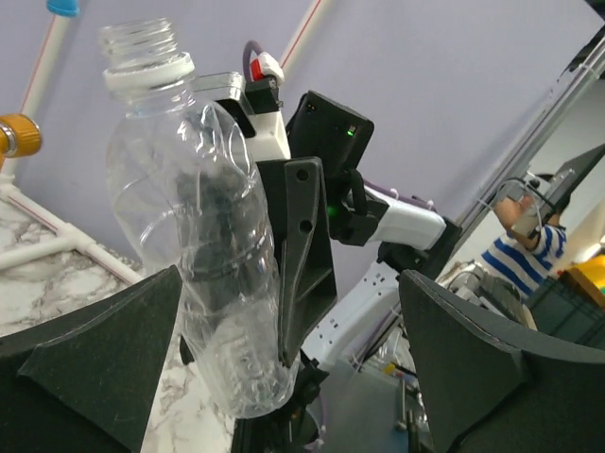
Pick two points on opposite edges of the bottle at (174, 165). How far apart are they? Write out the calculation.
Actual span ≈ 19.8 cm
Endpoints: (112, 26), (282, 405)
Apparent span = √((282 − 112)² + (405 − 26)²) = 415 px
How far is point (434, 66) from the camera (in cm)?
73.8
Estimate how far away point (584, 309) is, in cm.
213.3
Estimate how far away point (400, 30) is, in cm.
71.0
